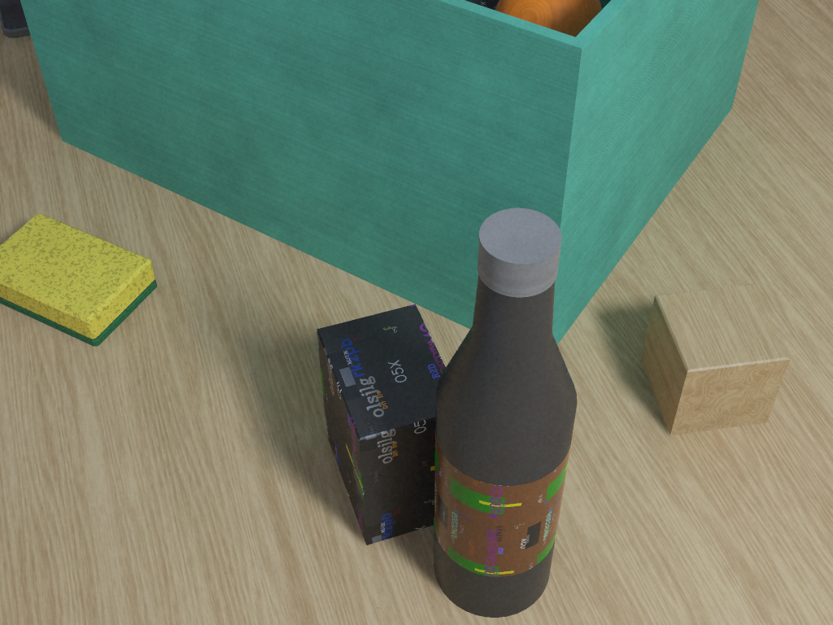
(1) What distance is the box near <383, 417> from the camera at?
Solution: 52.1 cm.
(2) Find the depth of the bottle near <503, 426>.
Solution: 44.5 cm.
(3) What's the depth to the spot at <407, 242>?
Solution: 66.5 cm.
(4) Does the camera see the spot at <647, 312> at a greater distance than the spot at <560, 571>? Return a boolean.
Solution: True
(5) Which is nearest the camera out of the spot at <399, 127> and the spot at <233, 223>?
Solution: The spot at <399, 127>.
(6) 30 cm — is the sponge near <71, 279> closer than that to the camera? Return a boolean.
Solution: False
